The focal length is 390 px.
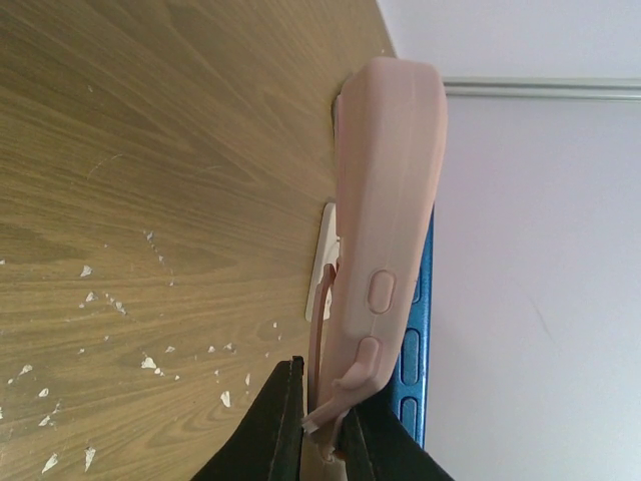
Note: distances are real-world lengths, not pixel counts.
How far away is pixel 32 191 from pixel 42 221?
0.048 feet

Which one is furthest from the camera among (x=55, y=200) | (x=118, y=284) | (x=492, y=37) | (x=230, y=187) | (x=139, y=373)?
(x=492, y=37)

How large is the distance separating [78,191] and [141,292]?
0.243 ft

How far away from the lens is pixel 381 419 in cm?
6.5

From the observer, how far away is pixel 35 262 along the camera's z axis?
0.593 feet

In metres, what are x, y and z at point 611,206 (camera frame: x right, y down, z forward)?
(0.496, -0.064, 0.659)

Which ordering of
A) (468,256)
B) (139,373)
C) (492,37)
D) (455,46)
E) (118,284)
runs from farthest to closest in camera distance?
1. (468,256)
2. (455,46)
3. (492,37)
4. (139,373)
5. (118,284)

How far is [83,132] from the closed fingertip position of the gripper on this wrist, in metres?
0.175

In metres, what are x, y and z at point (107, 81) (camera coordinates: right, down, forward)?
(-0.107, -0.083, 0.198)

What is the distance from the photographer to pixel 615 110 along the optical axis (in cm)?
66.9

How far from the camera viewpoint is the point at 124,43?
202 mm

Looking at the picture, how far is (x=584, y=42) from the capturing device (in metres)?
0.577

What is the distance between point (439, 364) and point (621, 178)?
0.448 m

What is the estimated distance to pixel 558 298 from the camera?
2.218 feet

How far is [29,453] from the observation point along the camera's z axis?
0.637ft

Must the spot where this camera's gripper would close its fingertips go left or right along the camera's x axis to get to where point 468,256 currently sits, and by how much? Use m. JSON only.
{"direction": "right", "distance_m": 0.279}

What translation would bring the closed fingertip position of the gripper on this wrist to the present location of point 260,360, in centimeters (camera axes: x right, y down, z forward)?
(-6.0, 8.4, 30.5)

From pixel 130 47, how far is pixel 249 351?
271mm

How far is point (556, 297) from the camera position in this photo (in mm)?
677

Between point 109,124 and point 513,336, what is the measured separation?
70.8 cm

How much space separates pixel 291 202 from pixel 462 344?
0.491 metres

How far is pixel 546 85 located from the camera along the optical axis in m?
0.696

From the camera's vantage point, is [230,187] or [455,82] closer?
[230,187]

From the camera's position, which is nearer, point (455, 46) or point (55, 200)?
point (55, 200)

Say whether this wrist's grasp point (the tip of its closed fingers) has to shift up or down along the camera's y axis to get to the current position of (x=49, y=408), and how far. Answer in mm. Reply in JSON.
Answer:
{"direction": "down", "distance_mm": 50}

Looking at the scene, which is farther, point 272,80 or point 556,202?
point 556,202

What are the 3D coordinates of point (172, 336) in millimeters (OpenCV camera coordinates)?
(-103, 64, 275)
